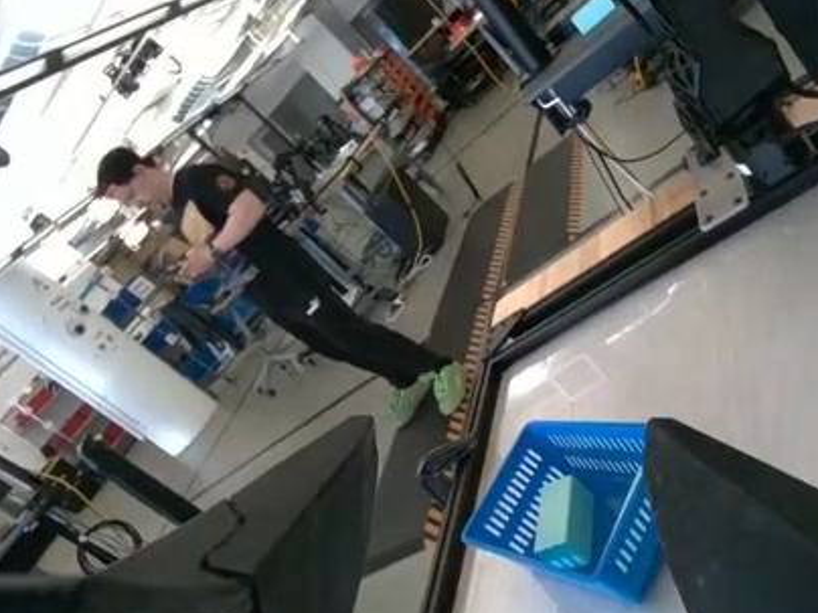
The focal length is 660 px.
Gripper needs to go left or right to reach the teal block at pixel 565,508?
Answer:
right
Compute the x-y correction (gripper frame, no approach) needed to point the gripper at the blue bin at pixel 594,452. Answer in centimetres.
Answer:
right: 10 centimetres, down: 21 centimetres
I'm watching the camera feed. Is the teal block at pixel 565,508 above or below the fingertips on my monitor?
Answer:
below
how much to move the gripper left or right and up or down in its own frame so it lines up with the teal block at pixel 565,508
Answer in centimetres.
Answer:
right: 7 centimetres, down: 23 centimetres
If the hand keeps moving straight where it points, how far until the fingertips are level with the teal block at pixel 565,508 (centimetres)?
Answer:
31 centimetres
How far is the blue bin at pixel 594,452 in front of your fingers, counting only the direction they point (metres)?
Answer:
0.35 metres
